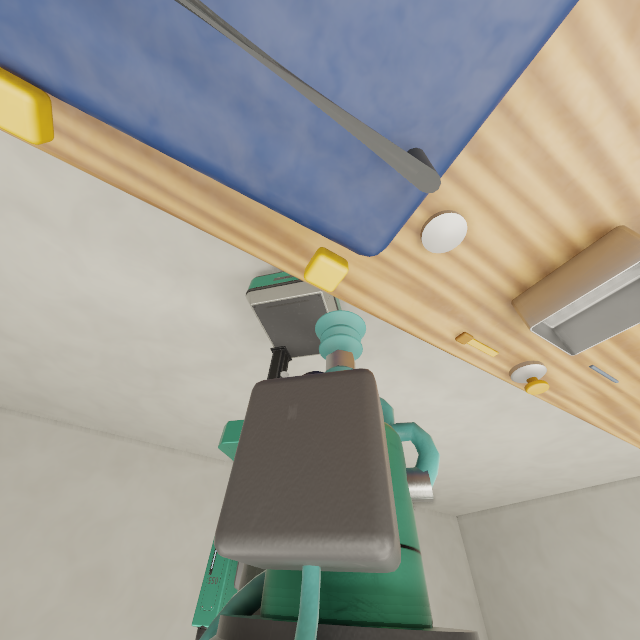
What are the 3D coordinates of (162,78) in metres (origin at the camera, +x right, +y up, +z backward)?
(-0.143, 0.219, -0.250)

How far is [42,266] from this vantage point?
1.68 metres

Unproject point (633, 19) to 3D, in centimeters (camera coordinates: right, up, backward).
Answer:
(37.7, 36.1, -33.0)

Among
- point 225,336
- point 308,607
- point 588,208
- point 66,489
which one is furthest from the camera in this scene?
point 66,489

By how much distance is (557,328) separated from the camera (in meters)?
0.66

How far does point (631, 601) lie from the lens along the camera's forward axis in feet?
10.38

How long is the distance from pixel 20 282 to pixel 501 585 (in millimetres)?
6875

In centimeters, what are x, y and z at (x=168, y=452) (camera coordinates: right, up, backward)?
(-194.4, -170.0, -353.0)

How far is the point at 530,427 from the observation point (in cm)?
276.4

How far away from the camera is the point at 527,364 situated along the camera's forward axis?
0.76m

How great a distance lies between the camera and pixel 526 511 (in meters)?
4.34

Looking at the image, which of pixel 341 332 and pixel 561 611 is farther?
pixel 561 611

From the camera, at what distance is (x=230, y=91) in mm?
254

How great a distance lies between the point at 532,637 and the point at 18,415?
7.05 metres

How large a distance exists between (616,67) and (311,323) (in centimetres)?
132.1

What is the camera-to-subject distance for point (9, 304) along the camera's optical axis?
1.92 m

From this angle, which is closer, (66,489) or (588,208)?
(588,208)

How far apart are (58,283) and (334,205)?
2.23m

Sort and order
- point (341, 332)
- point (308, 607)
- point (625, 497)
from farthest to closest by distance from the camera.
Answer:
1. point (625, 497)
2. point (341, 332)
3. point (308, 607)

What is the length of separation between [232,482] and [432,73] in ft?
1.08

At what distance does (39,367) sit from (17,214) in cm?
164.6

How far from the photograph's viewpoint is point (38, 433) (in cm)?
302.8

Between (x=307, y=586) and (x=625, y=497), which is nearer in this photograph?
(x=307, y=586)
